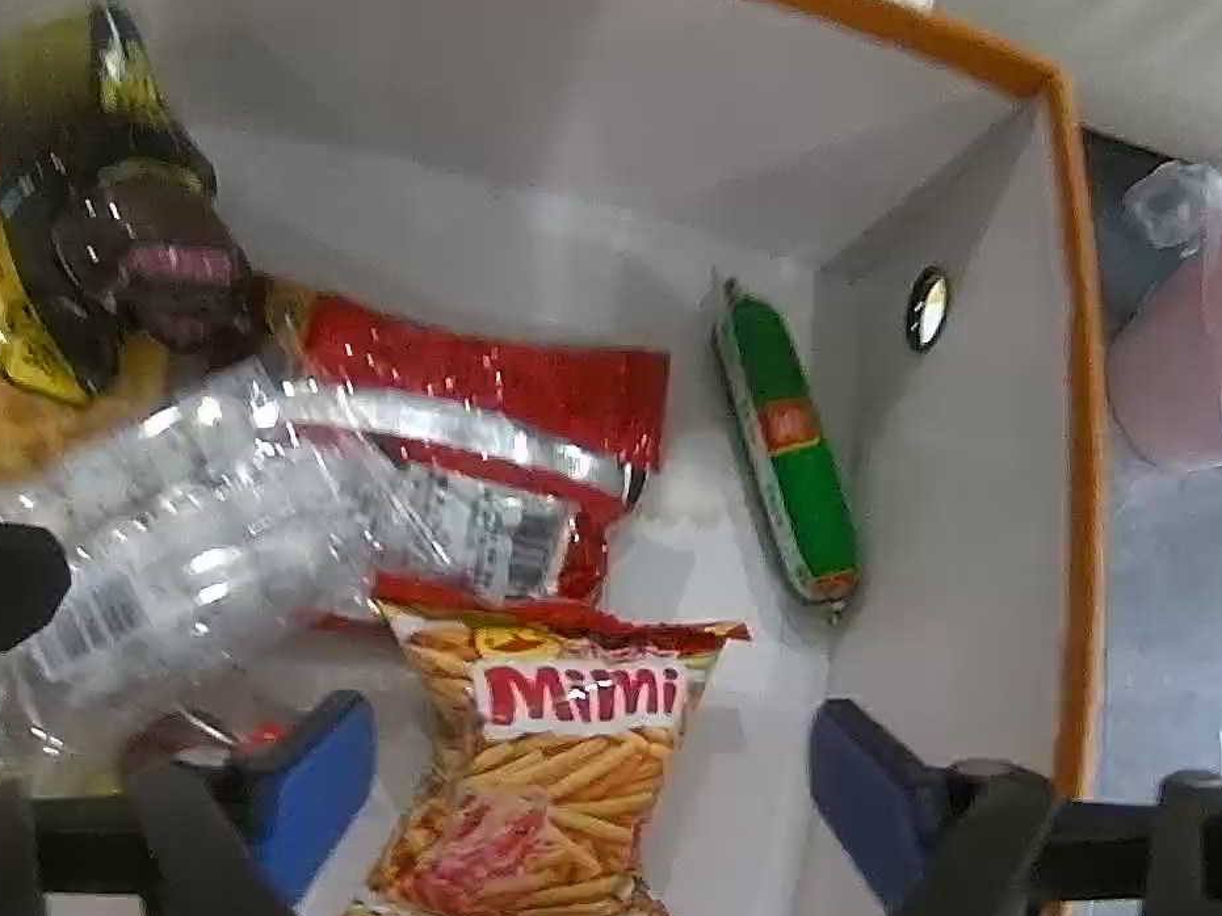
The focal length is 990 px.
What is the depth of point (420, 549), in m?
0.212
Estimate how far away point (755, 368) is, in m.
0.256
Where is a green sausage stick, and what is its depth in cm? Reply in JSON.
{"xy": [789, 459], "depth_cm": 25.0}
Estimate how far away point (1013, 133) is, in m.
0.201
